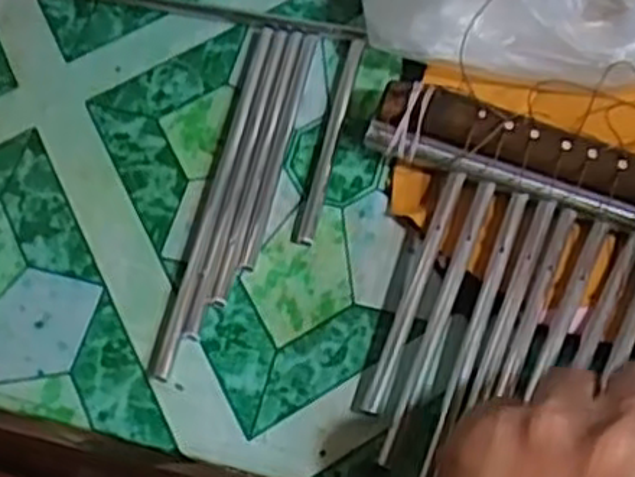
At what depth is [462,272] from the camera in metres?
0.33

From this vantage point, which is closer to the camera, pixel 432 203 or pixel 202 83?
pixel 432 203

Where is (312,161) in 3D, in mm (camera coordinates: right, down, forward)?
(-2, -31, 368)

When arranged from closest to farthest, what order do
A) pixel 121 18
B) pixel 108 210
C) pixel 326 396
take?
pixel 326 396 → pixel 108 210 → pixel 121 18

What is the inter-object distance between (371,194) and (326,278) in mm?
41

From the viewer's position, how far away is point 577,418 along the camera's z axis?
0.811 feet

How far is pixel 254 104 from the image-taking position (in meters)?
0.37

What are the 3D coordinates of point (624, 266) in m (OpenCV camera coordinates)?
(0.113, 0.010, 0.331)

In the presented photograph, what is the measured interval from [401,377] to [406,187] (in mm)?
79

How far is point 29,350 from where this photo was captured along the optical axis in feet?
1.09

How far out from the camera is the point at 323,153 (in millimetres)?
364

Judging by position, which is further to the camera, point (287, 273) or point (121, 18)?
point (121, 18)

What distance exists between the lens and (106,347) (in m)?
0.33

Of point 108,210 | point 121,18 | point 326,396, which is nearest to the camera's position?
point 326,396

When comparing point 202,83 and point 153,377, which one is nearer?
point 153,377

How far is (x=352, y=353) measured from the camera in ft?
1.08

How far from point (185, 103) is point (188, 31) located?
37 millimetres

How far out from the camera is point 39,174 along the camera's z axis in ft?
1.20

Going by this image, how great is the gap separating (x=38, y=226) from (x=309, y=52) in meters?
0.13

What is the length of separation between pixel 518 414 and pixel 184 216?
0.16m

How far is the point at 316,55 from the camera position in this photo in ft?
1.27

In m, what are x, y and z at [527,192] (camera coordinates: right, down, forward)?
(0.079, -0.017, 0.341)

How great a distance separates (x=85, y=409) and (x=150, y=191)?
91 millimetres
